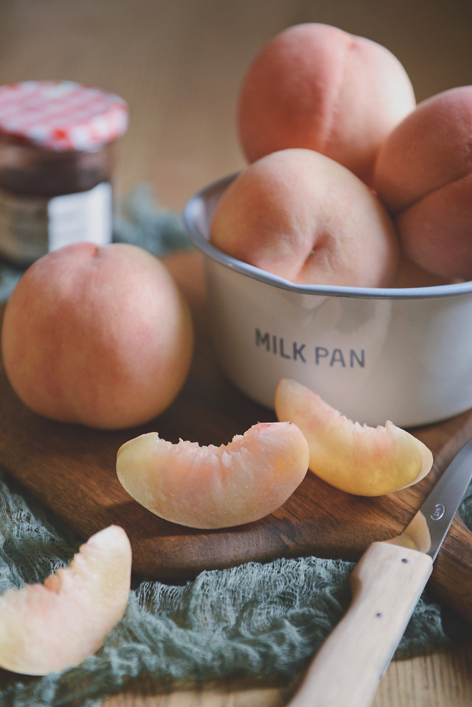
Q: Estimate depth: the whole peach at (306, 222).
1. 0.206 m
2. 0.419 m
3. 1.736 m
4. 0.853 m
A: 2
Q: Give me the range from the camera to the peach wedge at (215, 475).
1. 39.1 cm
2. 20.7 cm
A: 1
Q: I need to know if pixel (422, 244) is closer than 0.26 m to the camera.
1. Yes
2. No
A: 2
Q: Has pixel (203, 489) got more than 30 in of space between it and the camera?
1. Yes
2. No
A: 2
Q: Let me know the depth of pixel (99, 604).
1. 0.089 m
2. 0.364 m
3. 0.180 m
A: 2
